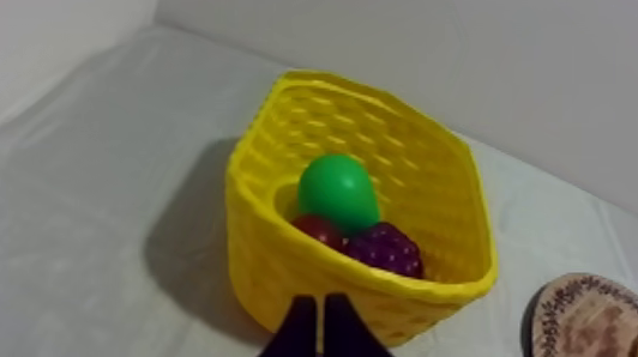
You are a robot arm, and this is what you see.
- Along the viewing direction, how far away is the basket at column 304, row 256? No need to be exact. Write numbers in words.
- twenty-six centimetres
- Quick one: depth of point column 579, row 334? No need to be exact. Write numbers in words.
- forty-two centimetres
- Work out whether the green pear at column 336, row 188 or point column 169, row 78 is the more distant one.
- point column 169, row 78
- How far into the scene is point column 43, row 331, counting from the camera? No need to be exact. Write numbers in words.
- twenty-seven centimetres
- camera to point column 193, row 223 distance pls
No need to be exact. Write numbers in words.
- thirty-nine centimetres
